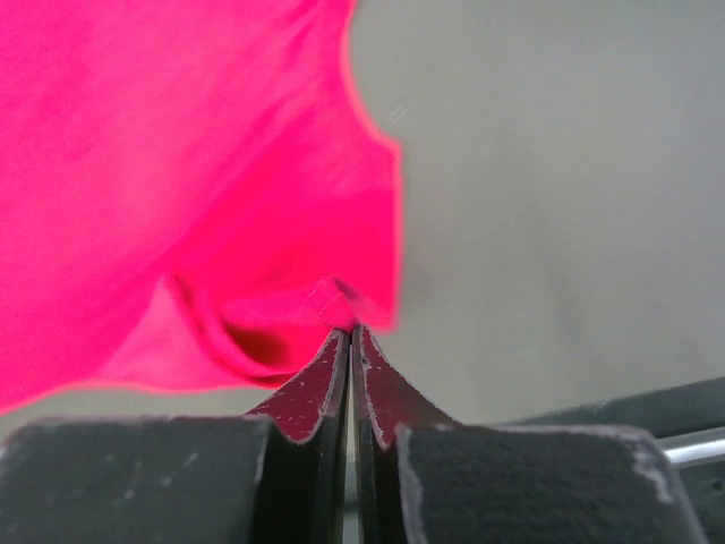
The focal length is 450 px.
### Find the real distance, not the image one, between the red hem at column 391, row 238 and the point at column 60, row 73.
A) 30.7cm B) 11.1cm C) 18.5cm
A)

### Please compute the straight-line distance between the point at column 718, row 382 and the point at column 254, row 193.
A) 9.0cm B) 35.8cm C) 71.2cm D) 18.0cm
B)

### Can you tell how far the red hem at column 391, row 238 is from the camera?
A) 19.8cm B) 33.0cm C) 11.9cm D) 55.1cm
B)

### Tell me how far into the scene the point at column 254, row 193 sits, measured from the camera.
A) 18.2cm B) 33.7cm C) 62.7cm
B)

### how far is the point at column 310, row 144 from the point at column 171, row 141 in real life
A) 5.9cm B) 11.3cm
B)

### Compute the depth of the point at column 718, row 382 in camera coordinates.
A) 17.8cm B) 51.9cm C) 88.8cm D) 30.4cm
D)

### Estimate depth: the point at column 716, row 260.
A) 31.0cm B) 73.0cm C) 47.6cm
A)

